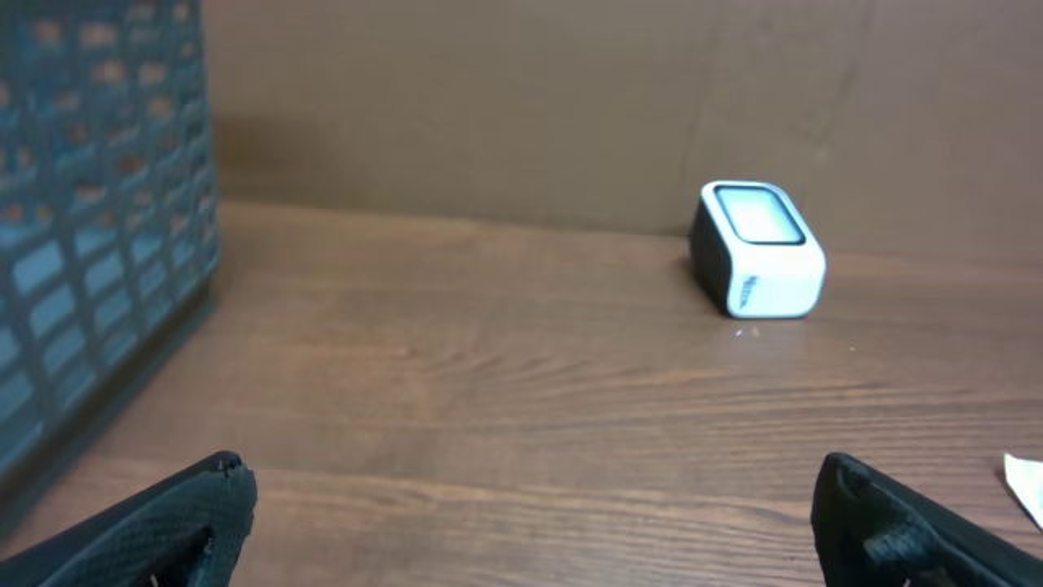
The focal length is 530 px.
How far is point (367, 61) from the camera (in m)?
0.56
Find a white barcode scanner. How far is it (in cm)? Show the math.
Position in the image: (758, 258)
Opposite edges: (690, 249), (820, 249)
Apparent size = 820 - 690 = 130 px
True size ≈ 11.6 cm
Distance from the camera = focal length × true size / apparent size = 530 × 11.6 / 130 = 47.3 cm
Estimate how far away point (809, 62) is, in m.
0.54
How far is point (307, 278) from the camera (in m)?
0.48
